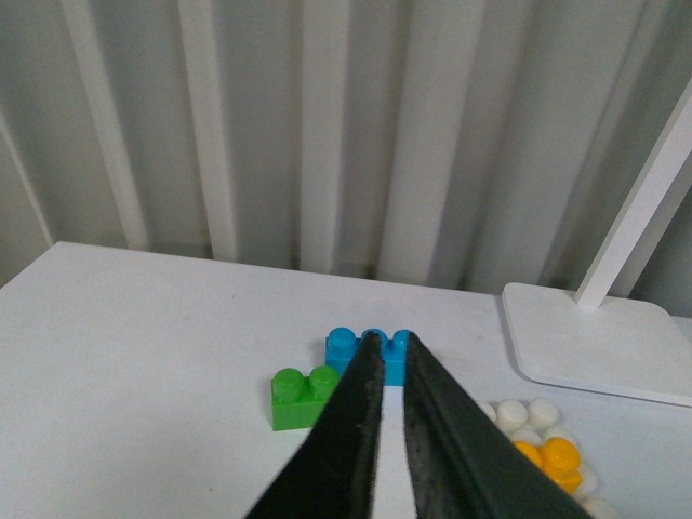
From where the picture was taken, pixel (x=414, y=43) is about 48.0 cm away.
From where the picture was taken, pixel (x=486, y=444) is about 6.5 cm away.
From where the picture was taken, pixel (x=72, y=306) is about 53.4 cm away.
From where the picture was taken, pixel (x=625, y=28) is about 45.4 cm away.
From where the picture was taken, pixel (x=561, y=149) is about 52.9 cm away.
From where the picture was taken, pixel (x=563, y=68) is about 48.8 cm away.
